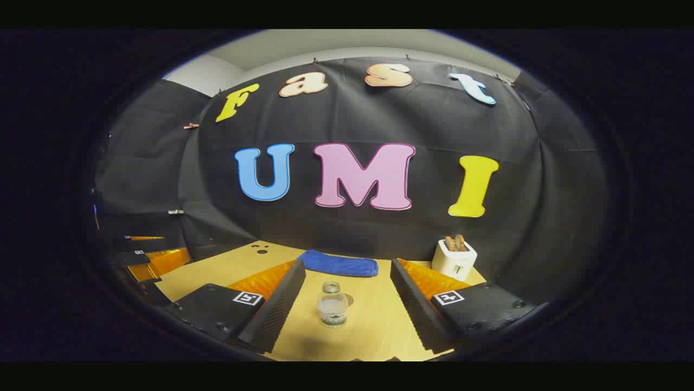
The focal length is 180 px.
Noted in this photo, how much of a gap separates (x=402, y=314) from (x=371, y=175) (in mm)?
569

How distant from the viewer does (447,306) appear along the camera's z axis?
0.217 ft

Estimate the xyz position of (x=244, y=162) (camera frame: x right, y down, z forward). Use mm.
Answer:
(-472, -272, 730)

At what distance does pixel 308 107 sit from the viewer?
0.623m

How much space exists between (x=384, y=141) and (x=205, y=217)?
3.190 ft

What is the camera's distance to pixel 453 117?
51.8 centimetres

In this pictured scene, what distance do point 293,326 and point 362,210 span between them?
1.773ft

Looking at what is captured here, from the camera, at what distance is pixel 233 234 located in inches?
32.67

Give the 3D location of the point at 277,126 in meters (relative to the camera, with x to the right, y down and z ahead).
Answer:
(-0.294, -0.436, 0.669)

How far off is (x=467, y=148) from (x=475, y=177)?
5.46 inches

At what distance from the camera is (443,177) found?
59.8 cm

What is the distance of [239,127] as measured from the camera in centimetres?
68.7

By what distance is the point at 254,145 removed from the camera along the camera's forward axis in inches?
28.05

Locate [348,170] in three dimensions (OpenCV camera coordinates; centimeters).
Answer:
(1.9, -18.1, 66.2)

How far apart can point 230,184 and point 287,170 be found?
337mm

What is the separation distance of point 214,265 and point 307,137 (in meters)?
0.795

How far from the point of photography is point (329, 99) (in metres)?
0.594

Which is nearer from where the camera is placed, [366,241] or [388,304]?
[388,304]

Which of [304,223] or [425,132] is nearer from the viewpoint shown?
[425,132]

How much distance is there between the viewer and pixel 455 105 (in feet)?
1.625
